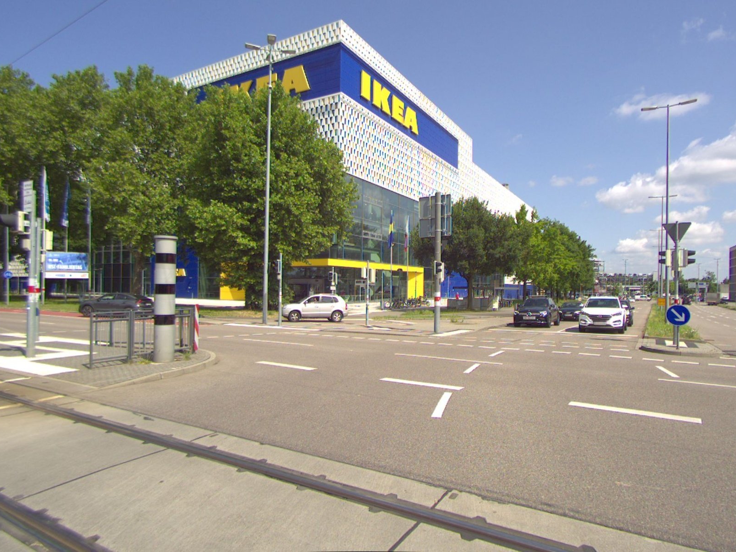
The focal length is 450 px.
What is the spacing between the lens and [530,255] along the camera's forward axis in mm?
66872

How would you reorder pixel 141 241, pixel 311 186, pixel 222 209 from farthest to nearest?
pixel 141 241, pixel 311 186, pixel 222 209

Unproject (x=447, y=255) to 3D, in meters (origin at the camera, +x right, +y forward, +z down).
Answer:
(7.36, 41.85, -1.85)

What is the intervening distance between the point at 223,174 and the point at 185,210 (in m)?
3.63

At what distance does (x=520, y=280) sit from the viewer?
67.5 meters

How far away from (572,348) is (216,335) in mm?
10818

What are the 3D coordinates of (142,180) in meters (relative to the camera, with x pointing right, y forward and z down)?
(-18.61, 37.47, -7.62)

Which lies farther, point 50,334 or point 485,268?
point 485,268

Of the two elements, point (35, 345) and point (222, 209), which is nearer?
point (35, 345)

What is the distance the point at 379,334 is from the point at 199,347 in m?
7.30

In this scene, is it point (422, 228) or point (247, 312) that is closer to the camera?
point (422, 228)

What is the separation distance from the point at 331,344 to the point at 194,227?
23709mm

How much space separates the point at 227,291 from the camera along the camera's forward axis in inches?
2443

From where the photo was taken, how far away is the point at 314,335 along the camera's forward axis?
52.0 feet

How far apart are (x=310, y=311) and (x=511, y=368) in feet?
65.5

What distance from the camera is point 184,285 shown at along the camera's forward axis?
66123mm

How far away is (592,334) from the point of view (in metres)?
17.5

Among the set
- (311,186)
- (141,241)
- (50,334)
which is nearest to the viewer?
(50,334)

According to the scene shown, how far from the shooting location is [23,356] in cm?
921

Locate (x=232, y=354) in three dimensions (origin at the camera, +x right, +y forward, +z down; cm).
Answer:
(-313, 1046, 176)

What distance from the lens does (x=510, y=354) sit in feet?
37.1

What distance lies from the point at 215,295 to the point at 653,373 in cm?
6061

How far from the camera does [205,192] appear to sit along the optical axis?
37292mm
